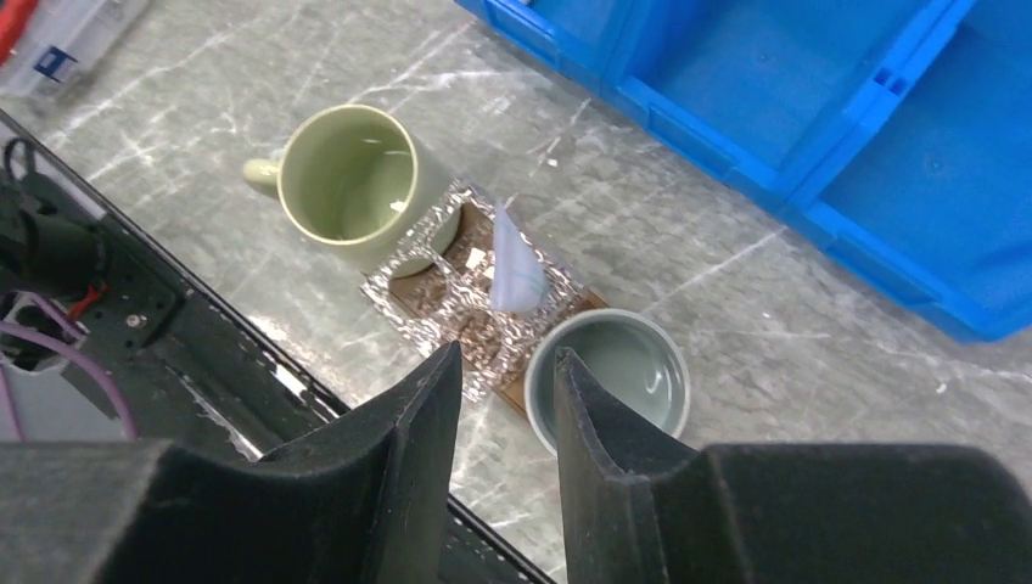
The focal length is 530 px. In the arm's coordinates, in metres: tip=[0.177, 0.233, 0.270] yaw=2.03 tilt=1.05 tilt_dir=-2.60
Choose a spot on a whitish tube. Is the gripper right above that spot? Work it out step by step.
Whitish tube: at (515, 274)
Where the gripper would land: (568, 372)
Error right in the picture: about -0.014 m
Error up in the picture: about 0.044 m
Picture right, in the arm's axes = (cos(yaw), sin(yaw)) = (cos(2.03), sin(2.03)) = (-0.443, 0.896)
Picture up, in the arm's axes = (-sin(yaw), cos(yaw)) = (-0.896, -0.443)
Move = error right * picture right + error up * picture up = -0.014 * (-0.443, 0.896) + 0.044 * (-0.896, -0.443) = (-0.033, -0.032) m
Target = tip + move = (0.177, 0.233) + (-0.033, -0.032) = (0.144, 0.201) m
Distance to move = sqrt((-0.033)^2 + (-0.032)^2) = 0.046 m
Lined up (within 0.02 m)? 0.046 >= 0.02, so no
